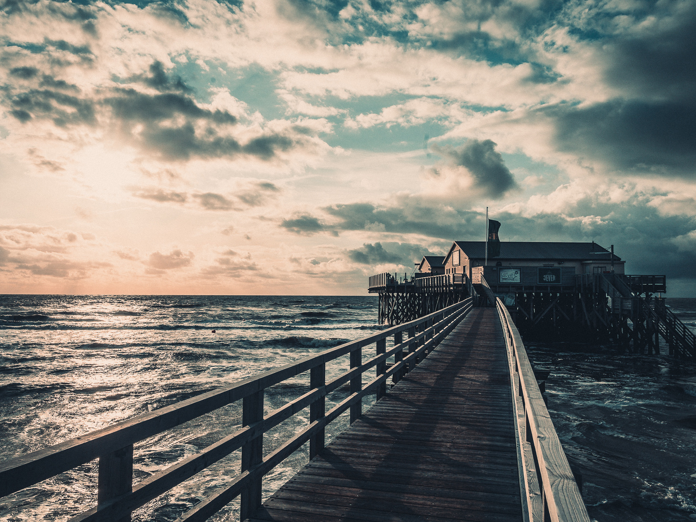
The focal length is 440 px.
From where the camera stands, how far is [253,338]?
37.0 metres

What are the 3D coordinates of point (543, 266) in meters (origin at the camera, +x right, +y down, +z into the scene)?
(17.82, 0.49, 41.27)

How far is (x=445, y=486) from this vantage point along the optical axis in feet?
13.6

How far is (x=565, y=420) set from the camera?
40.2 feet

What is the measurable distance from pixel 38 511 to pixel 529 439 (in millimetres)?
8011

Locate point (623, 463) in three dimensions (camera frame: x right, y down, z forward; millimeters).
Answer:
(5599, 4131, 9222)

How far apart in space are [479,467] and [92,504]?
682 centimetres

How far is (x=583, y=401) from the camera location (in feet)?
47.7

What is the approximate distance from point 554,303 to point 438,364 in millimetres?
26390

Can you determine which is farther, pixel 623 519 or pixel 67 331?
pixel 67 331

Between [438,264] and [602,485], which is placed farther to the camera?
[438,264]

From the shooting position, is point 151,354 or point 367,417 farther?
point 151,354

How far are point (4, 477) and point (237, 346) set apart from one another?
100 ft

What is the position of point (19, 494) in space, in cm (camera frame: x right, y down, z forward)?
(-583, 415, 765)

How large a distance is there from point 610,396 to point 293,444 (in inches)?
593

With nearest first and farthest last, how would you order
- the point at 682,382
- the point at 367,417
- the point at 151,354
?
the point at 367,417
the point at 682,382
the point at 151,354

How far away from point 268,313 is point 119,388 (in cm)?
5866

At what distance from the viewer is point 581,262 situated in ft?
137

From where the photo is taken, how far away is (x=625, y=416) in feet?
42.1

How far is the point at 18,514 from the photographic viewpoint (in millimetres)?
7026

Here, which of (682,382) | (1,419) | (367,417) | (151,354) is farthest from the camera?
(151,354)

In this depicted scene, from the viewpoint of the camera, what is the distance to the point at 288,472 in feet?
29.4

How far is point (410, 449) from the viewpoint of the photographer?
510 centimetres
